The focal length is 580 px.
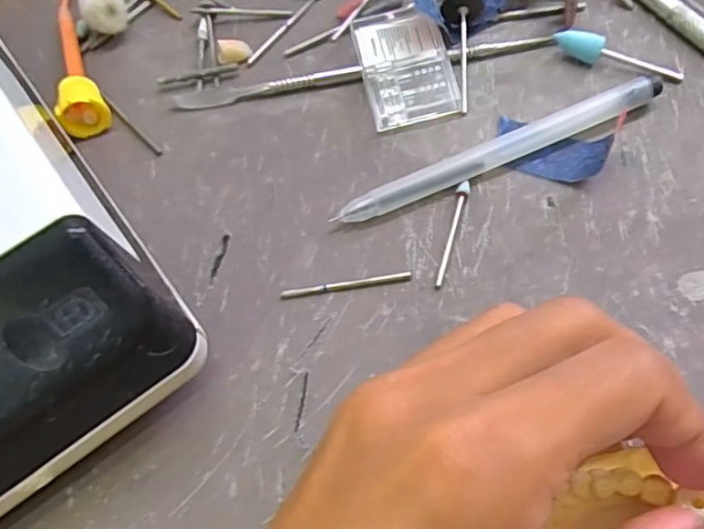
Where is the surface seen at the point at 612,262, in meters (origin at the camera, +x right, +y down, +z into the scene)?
(0.088, -0.001, 0.190)

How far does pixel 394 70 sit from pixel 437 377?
146 millimetres

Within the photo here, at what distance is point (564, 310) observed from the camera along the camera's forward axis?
12.7 cm

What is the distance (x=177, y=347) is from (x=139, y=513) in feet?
0.190

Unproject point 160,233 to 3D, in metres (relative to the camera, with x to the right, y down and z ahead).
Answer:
(-0.067, -0.010, 0.217)

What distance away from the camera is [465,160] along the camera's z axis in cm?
20.9

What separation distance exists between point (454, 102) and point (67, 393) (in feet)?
0.537

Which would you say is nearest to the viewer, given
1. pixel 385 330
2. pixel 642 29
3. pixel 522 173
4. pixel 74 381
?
pixel 74 381

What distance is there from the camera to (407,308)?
19.1cm

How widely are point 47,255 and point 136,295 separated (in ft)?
0.065

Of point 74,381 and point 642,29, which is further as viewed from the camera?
point 642,29

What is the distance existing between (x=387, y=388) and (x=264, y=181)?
125 mm

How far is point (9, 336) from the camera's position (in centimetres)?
13.5

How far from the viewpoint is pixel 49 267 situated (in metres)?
0.137

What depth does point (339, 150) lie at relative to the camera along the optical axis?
0.736 feet

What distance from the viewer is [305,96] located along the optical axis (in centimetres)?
23.9

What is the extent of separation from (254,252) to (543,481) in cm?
13.8

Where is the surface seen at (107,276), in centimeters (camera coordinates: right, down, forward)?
(-5.6, 0.4, 14.1)

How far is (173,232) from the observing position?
216 millimetres

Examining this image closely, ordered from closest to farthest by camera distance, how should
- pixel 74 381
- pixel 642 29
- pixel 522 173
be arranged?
pixel 74 381, pixel 522 173, pixel 642 29

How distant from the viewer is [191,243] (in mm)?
214

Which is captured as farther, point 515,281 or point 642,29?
point 642,29
